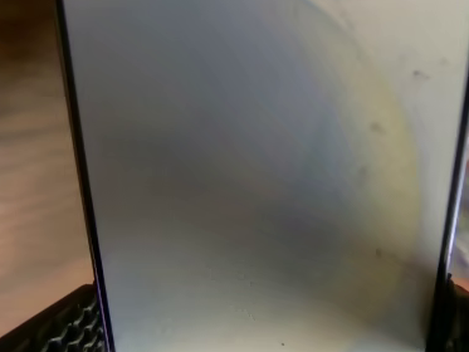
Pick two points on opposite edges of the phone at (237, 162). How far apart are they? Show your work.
Physical span ≈ 7.4 cm
Opposite edges: (79, 162), (464, 162)
Apparent span = 464 − 79 = 385 px
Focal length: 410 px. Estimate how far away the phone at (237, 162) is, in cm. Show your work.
Depth = focal length × physical span / apparent span = 410 × 7.4 / 385 = 7.9 cm
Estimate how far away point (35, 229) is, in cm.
13.7
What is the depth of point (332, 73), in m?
0.072
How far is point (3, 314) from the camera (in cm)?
16.1
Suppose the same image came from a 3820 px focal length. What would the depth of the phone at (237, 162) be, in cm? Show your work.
Depth = focal length × physical span / apparent span = 3820 × 7.4 / 385 = 73.4 cm
